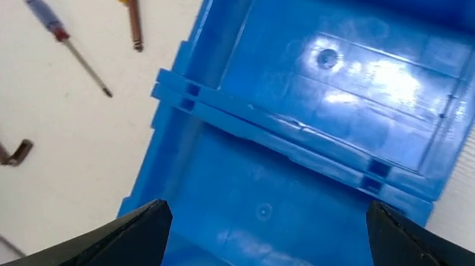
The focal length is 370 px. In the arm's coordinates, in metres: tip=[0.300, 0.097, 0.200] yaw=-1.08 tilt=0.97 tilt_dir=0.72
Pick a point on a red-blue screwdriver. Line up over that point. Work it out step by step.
Red-blue screwdriver: pixel (44, 13)
Where the gripper would land: (343, 197)
Error right in the image ≈ -0.352 m
Error up in the image ≈ 0.211 m
Image right, in the arm's axes = (cos(yaw), sin(yaw)) = (cos(-1.08), sin(-1.08)) = (0.471, -0.882)
Image up, in the arm's axes = (-sin(yaw), cos(yaw)) = (0.882, 0.471)
Move = error right · image right + error up · image up = -0.352 · (0.471, -0.882) + 0.211 · (0.882, 0.471) = (0.020, 0.410) m
Target = tip + move = (0.300, 0.097) + (0.020, 0.410) = (0.320, 0.507) m
Distance to move = √(0.020² + 0.410²) = 0.410 m
Lined up before moving (within 0.02 m)? 0.410 ≥ 0.02, so no
